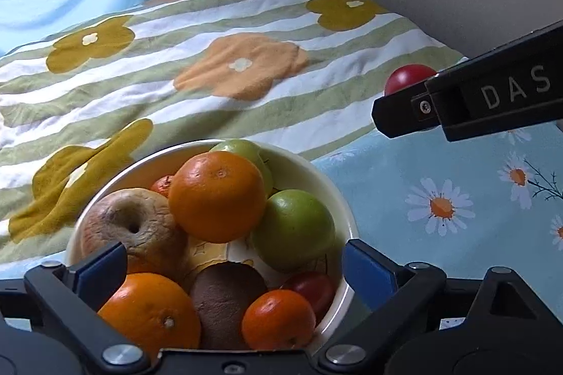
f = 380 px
Does the green apple at 295,233 come in narrower than 3 cm? No
Getting the green apple at 295,233 to the daisy-print cloth at 520,201 means moving it which way on screen, right or left? right
To place the daisy-print cloth at 520,201 at the red apple at 314,286, which direction across the image would it travel, left or right? left
Compared to the daisy-print cloth at 520,201, which way vertically is the red apple at 314,286 in the image, down or up? down
